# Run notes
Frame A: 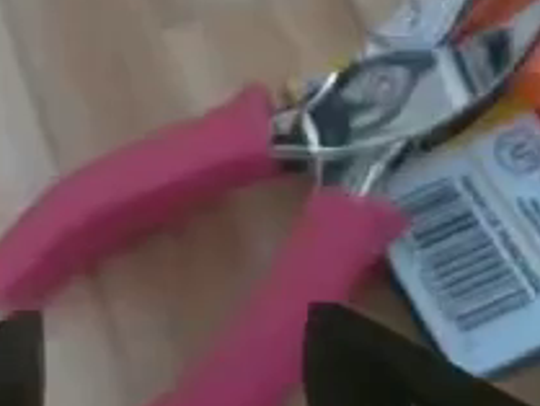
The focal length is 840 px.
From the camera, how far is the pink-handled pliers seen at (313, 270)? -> 15.3 centimeters
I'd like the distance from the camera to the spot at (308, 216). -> 15.7 centimeters
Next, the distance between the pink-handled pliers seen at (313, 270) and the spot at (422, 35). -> 5.0 centimeters
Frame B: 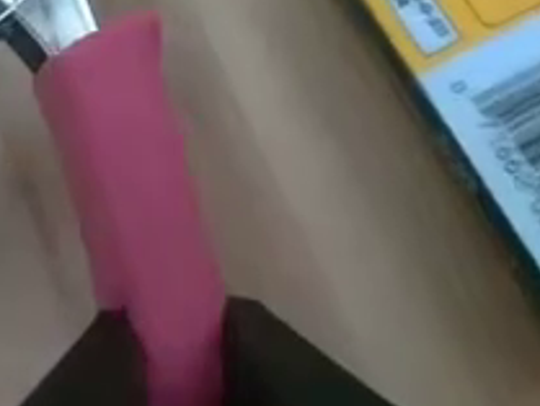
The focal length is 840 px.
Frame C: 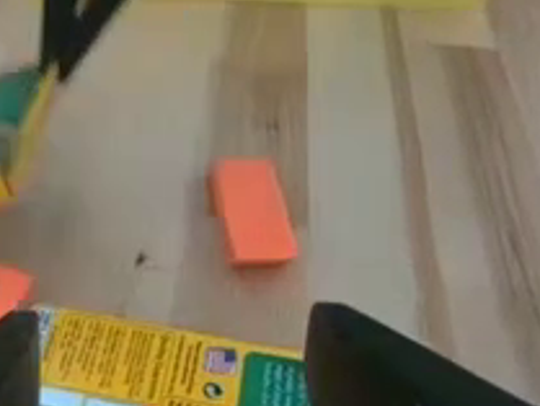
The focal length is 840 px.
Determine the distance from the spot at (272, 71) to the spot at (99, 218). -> 12.4 centimeters
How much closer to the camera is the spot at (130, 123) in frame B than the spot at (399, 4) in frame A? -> 10.6 centimeters
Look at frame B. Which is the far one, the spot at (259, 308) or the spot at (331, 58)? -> the spot at (331, 58)
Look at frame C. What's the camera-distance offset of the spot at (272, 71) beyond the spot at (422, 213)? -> 6.2 centimeters
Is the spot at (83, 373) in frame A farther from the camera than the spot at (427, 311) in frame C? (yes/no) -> no
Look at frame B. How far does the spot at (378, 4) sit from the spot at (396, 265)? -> 3.6 centimeters
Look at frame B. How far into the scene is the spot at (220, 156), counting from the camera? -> 12.5 centimeters
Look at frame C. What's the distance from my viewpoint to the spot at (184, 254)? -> 28.7 centimeters
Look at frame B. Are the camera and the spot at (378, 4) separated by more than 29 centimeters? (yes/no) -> no
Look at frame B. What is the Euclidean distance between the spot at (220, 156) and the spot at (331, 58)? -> 2.2 centimeters
